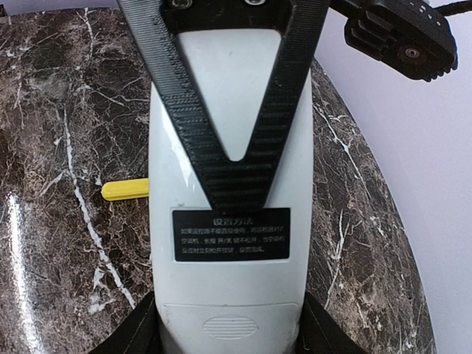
the black rectangular label near [207, 236] major axis length: 3.6 cm.
farther object (the black rectangular label near [207, 236] | the yellow-handled screwdriver near [133, 188]): The yellow-handled screwdriver.
